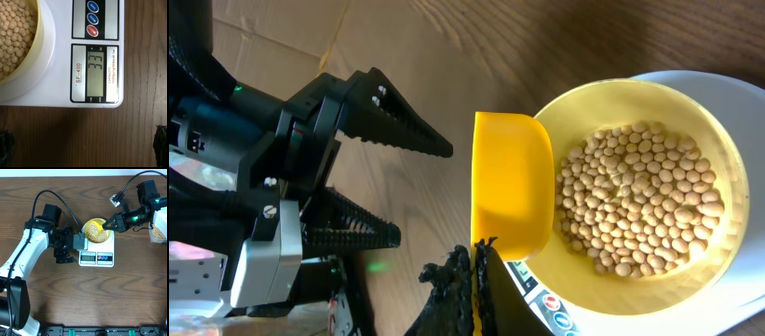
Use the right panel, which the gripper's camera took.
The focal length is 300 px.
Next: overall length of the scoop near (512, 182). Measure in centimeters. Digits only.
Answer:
5.8
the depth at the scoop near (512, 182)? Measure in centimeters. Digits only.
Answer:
11.3
